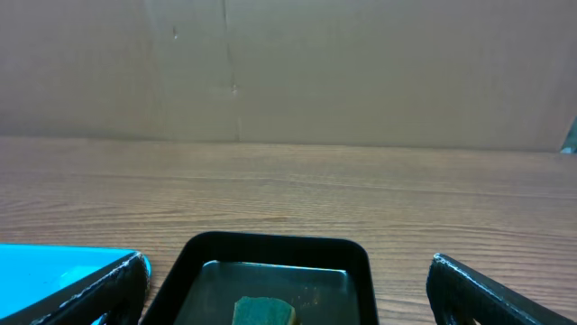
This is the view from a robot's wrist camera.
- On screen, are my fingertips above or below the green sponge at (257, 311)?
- above
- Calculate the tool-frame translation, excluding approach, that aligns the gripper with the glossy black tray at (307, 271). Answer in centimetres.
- 2.3cm right / 17.1cm down
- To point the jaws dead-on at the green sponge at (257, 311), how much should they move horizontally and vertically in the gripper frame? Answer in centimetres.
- 2.4cm left / 14.5cm down
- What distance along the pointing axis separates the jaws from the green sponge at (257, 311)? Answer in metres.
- approx. 0.099m
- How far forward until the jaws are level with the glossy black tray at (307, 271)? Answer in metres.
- approx. 0.169m
